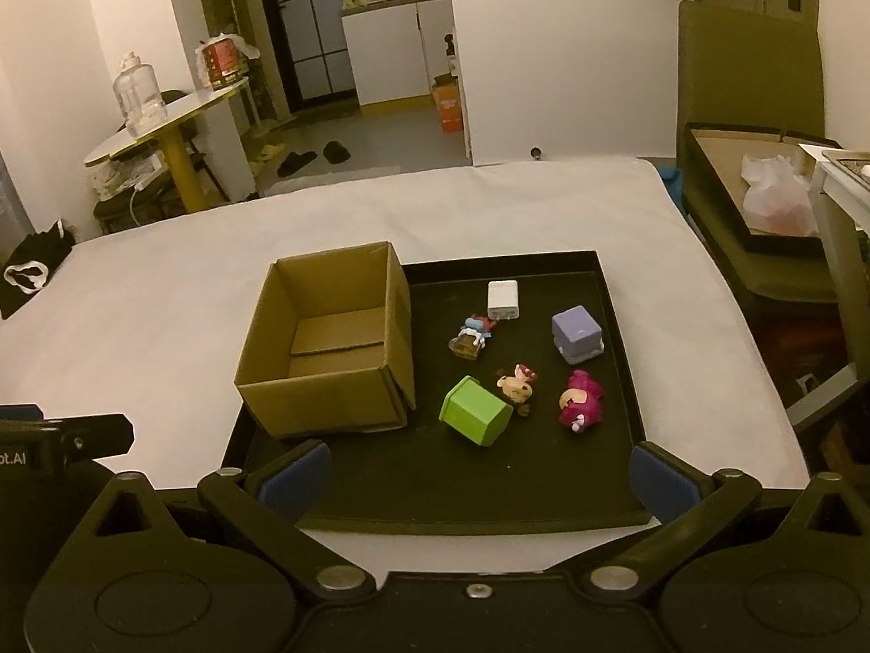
Is it correct to say that the green cube at [476, 409] sits nearer to the camera than the jug?
Yes
If we keep only the pixel columns to the left of the jug's center, is the white charger's center kept?
No
If pixels are streamed from the bottom row upward, does the green cube at [476, 409] arrive after the white charger?
No
